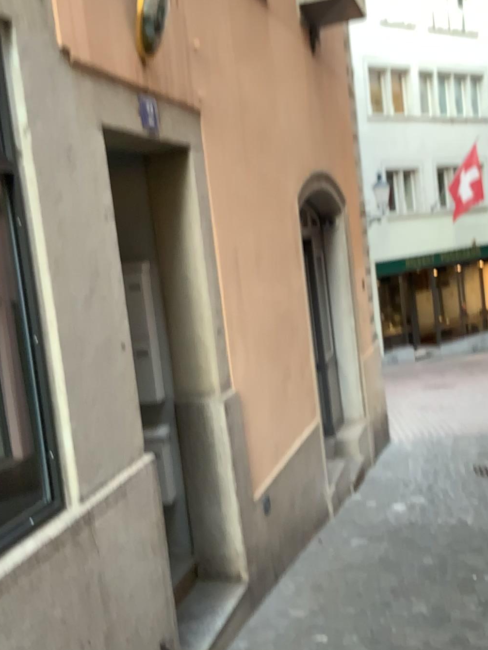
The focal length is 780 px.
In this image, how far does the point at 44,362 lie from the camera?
107 inches

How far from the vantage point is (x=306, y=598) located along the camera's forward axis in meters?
4.48

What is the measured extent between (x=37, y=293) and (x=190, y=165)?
1.75m

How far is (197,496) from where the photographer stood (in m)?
4.47

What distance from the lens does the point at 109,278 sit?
3187 millimetres

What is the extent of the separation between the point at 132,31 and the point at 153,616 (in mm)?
2553

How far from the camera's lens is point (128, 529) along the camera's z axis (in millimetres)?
3117

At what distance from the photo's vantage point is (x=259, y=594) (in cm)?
462

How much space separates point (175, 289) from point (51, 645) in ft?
7.27

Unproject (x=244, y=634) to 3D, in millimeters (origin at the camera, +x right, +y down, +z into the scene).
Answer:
(5, 1587, 4073)

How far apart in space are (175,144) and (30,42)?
4.42ft

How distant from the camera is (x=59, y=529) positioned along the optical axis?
263cm

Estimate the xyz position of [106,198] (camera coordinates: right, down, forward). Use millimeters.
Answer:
(-560, -516, 3198)

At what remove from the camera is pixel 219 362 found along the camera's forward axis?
437 centimetres

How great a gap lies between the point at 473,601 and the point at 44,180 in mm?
3117

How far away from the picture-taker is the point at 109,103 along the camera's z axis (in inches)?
131

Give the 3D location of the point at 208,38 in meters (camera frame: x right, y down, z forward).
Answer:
(-0.21, -1.67, 4.51)
